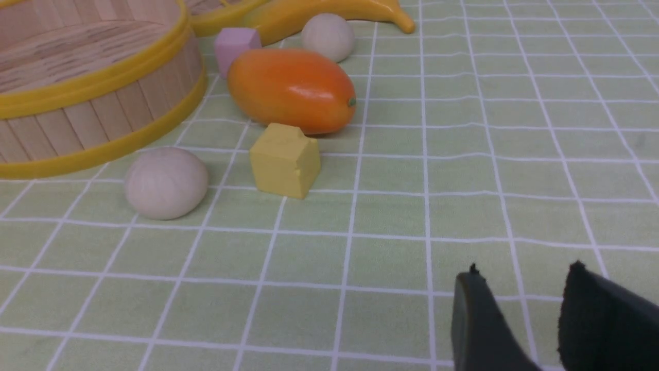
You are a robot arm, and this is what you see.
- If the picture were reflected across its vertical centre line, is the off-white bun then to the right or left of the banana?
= right
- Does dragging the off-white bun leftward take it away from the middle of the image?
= yes
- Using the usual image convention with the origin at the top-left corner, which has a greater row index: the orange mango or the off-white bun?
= the off-white bun
